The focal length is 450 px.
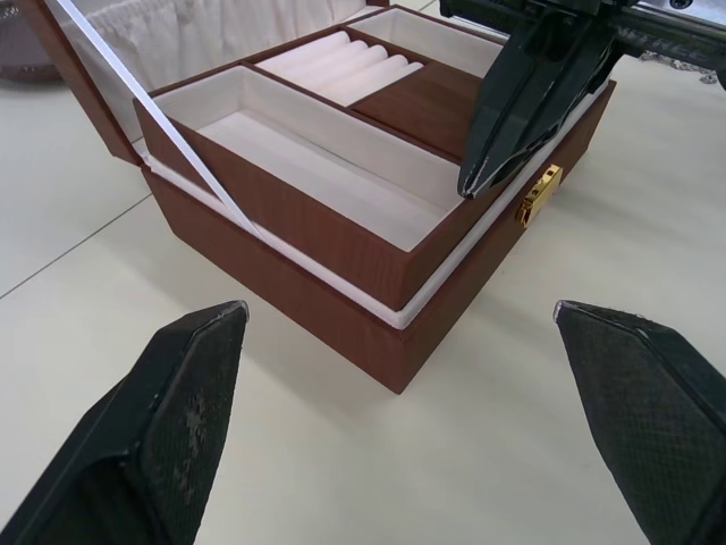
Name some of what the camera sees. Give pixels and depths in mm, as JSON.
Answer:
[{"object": "tray", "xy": [374, 126], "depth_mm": 222}]

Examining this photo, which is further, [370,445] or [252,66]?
[252,66]

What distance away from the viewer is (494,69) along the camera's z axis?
16.2 cm

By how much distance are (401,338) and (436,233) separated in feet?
0.138

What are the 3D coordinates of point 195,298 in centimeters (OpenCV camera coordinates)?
(-9.4, 1.5, 24.8)

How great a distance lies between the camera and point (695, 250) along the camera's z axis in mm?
252

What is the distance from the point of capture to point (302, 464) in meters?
0.192

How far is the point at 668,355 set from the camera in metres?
0.068

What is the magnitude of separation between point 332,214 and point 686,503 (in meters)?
0.122

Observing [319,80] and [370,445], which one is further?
[319,80]

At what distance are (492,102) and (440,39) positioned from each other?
0.190 m

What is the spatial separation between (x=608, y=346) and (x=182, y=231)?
0.233m

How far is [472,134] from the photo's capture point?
6.45 inches

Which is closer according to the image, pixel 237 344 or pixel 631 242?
pixel 237 344

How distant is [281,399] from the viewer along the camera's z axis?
21.1cm

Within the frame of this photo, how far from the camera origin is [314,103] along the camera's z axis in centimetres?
23.4

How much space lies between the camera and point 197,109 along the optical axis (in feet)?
0.793

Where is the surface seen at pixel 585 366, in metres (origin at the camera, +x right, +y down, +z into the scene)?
(0.045, 0.019, 0.089)
